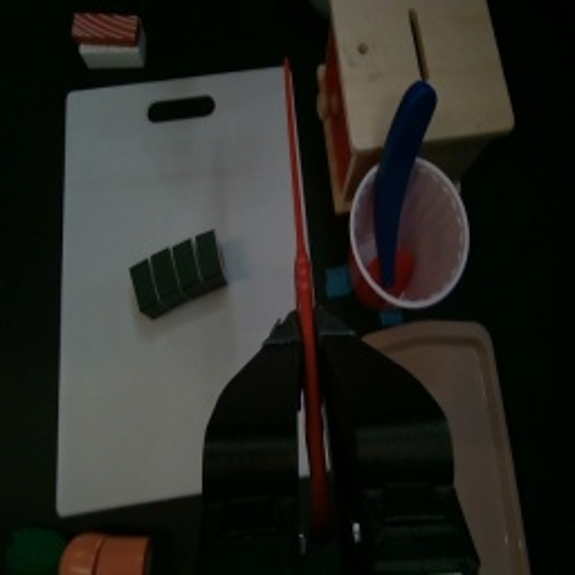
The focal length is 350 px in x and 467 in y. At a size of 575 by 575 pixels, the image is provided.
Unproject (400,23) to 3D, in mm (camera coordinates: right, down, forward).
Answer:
(106, -189, 332)

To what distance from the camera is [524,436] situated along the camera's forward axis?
36.1 centimetres

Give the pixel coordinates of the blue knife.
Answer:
(400, 169)

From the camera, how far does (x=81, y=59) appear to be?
469mm

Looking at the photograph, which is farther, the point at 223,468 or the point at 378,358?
the point at 378,358

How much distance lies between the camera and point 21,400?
35.3cm

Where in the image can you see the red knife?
[299,250]

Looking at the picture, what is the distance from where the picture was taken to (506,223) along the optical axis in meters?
0.42

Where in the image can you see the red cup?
(405, 236)

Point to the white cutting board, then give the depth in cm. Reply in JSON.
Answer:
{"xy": [160, 385], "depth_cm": 36.5}

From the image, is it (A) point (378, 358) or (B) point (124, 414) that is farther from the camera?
(B) point (124, 414)

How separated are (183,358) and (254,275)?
0.10 m

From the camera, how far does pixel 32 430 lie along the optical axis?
0.35 metres

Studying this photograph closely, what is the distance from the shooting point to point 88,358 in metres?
0.37

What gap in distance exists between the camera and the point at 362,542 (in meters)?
0.08

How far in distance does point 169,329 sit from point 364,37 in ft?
0.96

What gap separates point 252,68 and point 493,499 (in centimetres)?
46.5

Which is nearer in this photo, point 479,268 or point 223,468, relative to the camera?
point 223,468

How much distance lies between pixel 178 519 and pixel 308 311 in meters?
0.28

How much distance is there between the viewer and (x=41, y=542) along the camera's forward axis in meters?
0.31

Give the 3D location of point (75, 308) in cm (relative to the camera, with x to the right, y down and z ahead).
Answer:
(-23.4, 1.7, 38.0)

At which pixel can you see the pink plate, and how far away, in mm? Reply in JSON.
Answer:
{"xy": [448, 371], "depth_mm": 373}
